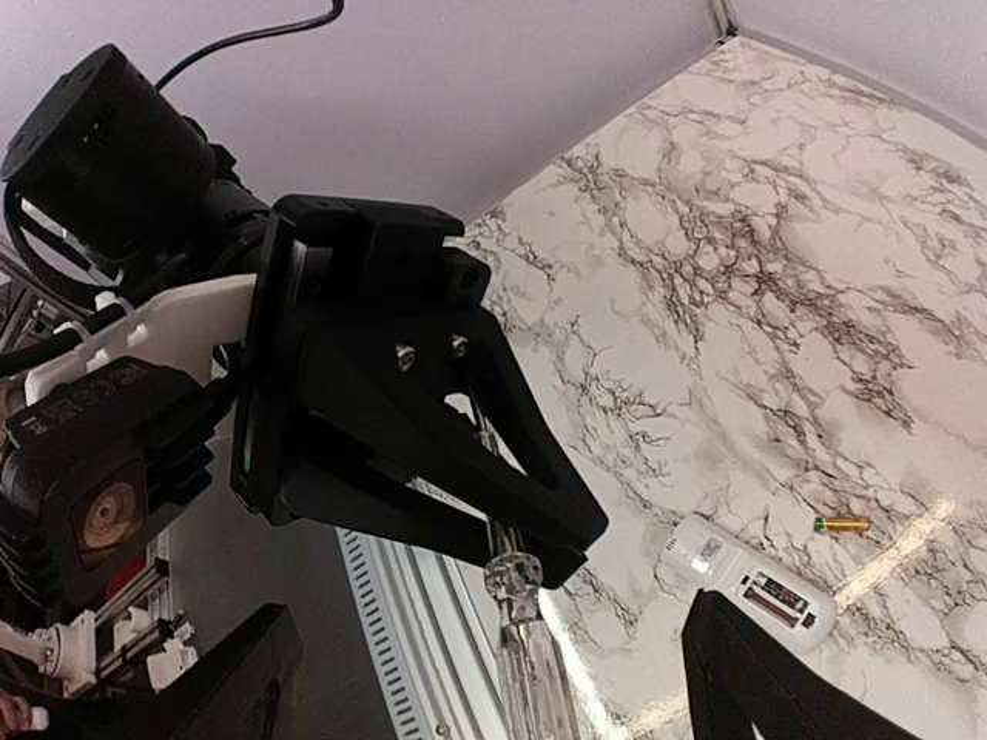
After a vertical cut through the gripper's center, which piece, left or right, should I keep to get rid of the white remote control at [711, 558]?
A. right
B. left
B
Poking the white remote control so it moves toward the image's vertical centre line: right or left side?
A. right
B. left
A
